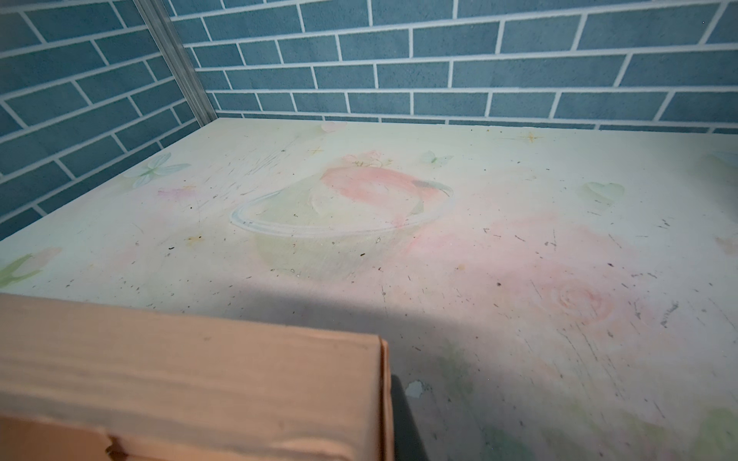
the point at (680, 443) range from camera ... 5 inches
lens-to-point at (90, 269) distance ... 11 inches
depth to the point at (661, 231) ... 9 inches
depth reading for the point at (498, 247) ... 10 inches
